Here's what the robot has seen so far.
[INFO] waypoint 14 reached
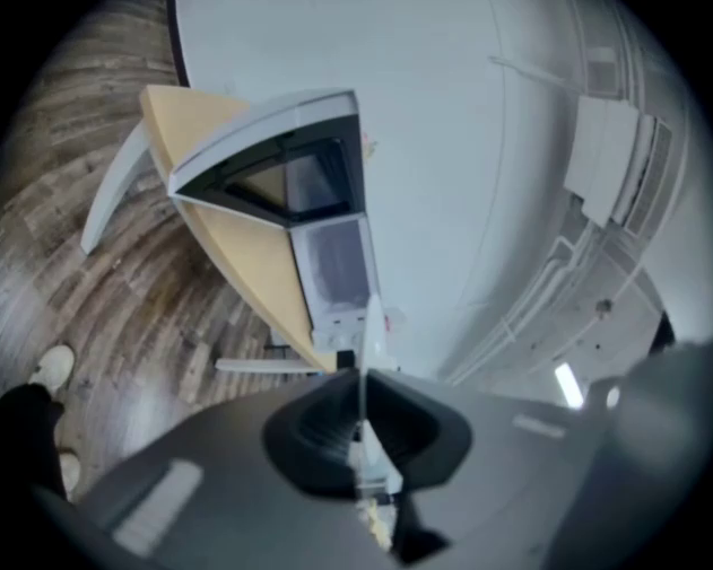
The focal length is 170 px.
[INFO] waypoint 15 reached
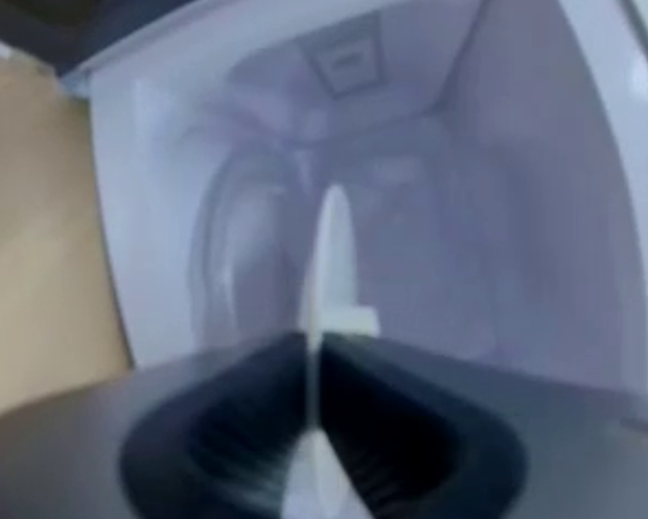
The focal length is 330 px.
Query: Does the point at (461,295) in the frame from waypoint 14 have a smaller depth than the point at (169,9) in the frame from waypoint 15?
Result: Nope
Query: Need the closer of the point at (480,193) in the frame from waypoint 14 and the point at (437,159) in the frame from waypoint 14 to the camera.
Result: The point at (437,159) in the frame from waypoint 14
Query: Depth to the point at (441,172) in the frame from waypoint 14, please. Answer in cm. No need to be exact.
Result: 97 cm
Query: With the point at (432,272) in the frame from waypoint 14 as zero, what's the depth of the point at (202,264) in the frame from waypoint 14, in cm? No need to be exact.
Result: -92 cm
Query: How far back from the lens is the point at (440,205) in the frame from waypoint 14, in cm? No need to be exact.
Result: 116 cm
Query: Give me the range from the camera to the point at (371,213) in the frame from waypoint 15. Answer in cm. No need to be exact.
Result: 35 cm
